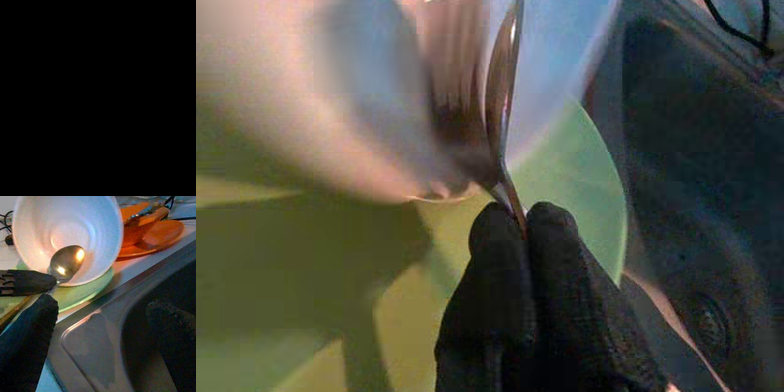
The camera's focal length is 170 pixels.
Say the depth of the bowl near [83, 229]. (in inches) -> Around 10.7in
Say the depth of the spot at [154, 330]. (in inches) -> Around 3.8in
Say the depth of the spot at [115, 326]. (in inches) -> Around 7.2in
